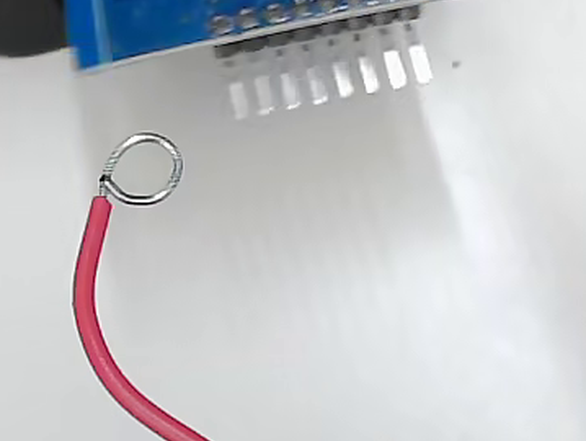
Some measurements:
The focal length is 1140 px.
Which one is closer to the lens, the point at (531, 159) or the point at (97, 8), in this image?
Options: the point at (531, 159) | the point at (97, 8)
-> the point at (97, 8)
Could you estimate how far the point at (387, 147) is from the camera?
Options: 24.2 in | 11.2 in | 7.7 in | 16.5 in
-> 11.2 in
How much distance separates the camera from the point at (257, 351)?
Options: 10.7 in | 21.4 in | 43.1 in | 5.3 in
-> 10.7 in
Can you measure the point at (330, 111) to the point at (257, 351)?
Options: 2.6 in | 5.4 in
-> 2.6 in
